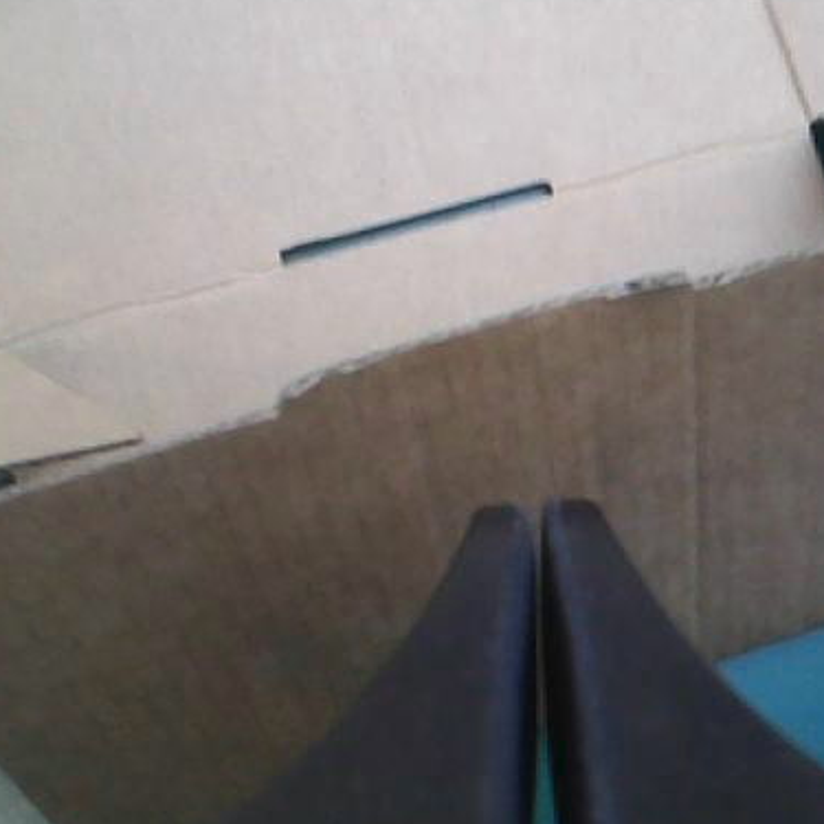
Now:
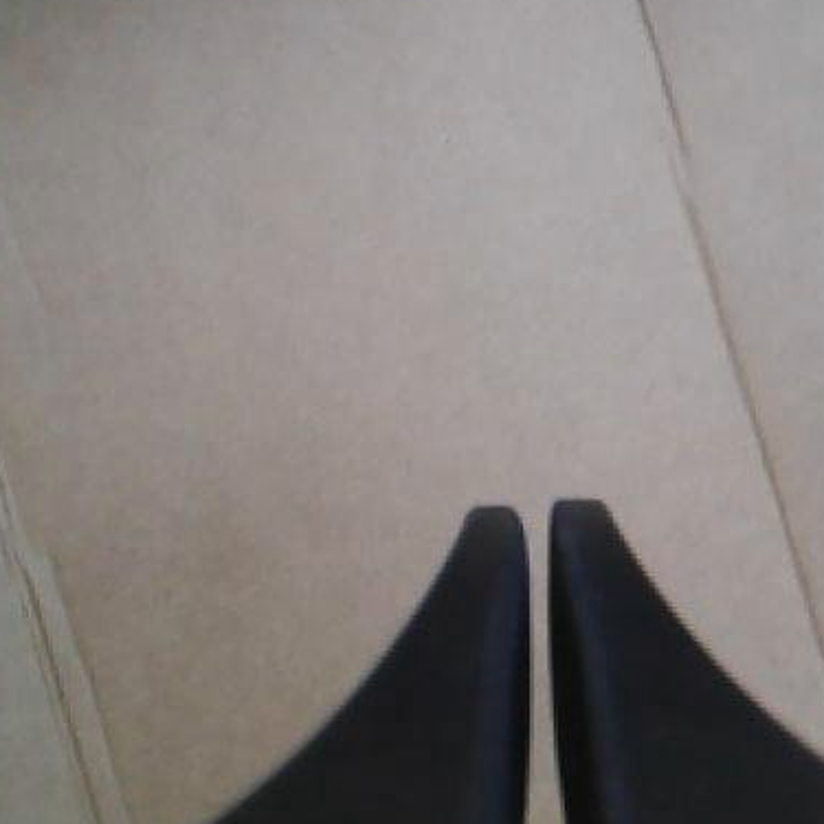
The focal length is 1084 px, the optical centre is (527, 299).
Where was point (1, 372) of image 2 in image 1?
out of view
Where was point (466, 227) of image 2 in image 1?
out of view
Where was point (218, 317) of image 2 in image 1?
out of view
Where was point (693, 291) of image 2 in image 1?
out of view
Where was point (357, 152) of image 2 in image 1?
out of view
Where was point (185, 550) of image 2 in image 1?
out of view
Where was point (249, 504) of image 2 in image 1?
out of view
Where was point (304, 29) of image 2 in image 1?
out of view
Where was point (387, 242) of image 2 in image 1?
out of view
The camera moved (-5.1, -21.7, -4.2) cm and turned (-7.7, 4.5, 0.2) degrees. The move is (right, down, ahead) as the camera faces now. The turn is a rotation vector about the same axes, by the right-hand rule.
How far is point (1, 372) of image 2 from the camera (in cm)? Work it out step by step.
Match in image 1: out of view, so can't triangulate
Depth by eye ~ 26.1 cm
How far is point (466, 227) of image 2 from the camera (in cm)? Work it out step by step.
Match in image 1: out of view, so can't triangulate
Depth by eye ~ 28.2 cm
